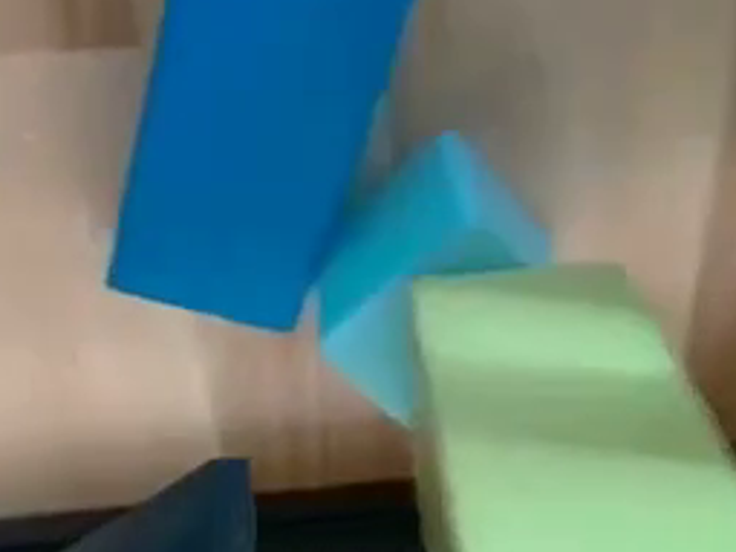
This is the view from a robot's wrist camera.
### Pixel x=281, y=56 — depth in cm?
13.0 cm

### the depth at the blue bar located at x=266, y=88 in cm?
13.2 cm

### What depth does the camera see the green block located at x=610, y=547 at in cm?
8.2 cm

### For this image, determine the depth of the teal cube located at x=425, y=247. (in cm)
12.9 cm

